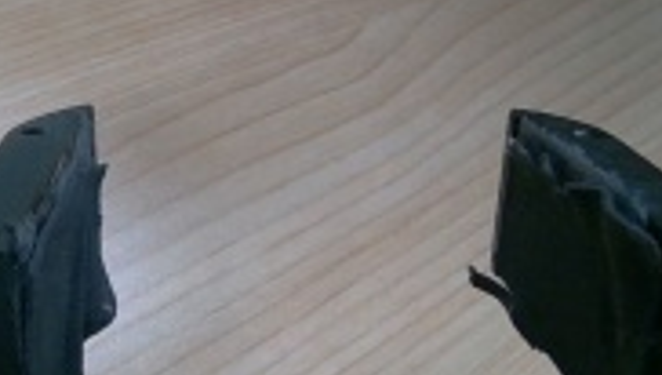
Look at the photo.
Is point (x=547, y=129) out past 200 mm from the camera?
No

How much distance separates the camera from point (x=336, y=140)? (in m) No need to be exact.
About 0.20 m

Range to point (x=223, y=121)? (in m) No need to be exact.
About 0.19 m

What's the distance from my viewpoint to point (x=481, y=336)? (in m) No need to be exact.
About 0.20 m

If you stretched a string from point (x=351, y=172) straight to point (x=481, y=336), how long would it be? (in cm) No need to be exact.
About 5 cm

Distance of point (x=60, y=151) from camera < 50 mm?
No

